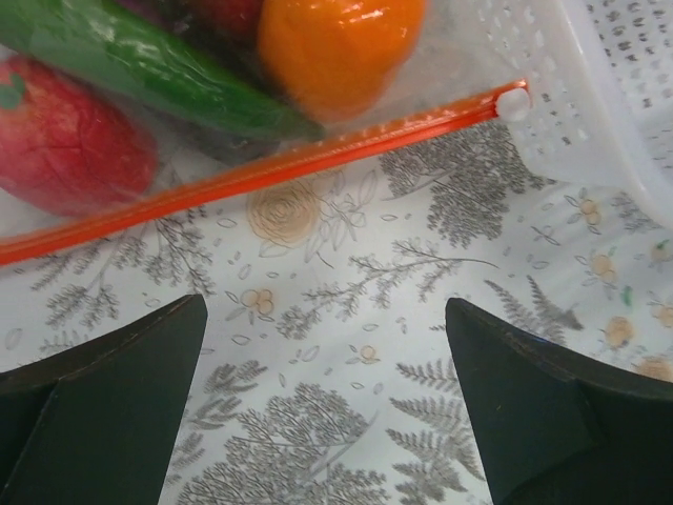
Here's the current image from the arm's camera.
Horizontally, the strawberry @ (76, 158) falls on this side of the gripper in the photo: left
In the image, the sideways direction away from the green cucumber for the gripper is right.
Along the image's vertical axis, the strawberry @ (76, 158) is displaced from the green cucumber in this direction: down.
